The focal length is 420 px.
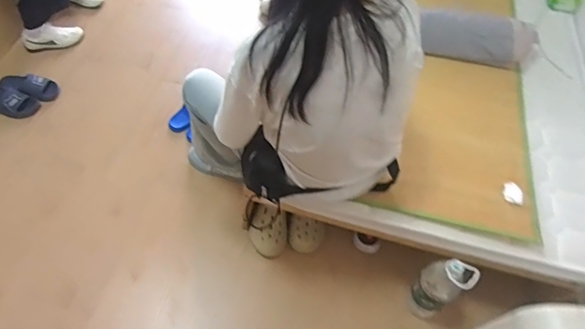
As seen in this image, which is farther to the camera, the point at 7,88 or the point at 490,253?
the point at 7,88

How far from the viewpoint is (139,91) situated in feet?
6.593

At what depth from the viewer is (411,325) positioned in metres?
1.507

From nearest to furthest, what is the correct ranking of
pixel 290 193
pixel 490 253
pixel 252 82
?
1. pixel 252 82
2. pixel 290 193
3. pixel 490 253

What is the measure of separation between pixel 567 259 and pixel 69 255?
1637 mm

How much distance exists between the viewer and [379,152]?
3.318 feet

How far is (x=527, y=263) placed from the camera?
50.35 inches

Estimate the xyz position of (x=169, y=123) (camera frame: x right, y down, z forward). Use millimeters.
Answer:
(-574, -191, 1890)

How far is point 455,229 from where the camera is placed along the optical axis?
1.280m

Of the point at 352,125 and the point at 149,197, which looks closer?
the point at 352,125

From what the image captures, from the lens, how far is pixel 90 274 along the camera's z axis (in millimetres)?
1485

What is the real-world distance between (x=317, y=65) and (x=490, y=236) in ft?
2.550

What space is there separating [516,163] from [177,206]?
1196 mm

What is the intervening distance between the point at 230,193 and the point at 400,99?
91.0 centimetres

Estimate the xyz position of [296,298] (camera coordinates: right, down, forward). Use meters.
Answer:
(0.009, 0.480, 1.570)

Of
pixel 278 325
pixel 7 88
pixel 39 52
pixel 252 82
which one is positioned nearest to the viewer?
pixel 252 82

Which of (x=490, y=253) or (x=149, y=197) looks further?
(x=149, y=197)

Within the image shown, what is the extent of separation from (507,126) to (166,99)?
1.446 meters

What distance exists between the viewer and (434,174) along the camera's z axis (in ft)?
4.592

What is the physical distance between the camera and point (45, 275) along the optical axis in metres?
1.471

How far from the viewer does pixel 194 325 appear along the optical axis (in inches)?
58.42

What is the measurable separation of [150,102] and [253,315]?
1.103m

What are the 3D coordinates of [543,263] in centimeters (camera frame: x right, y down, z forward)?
(71.5, 27.7, 128.7)
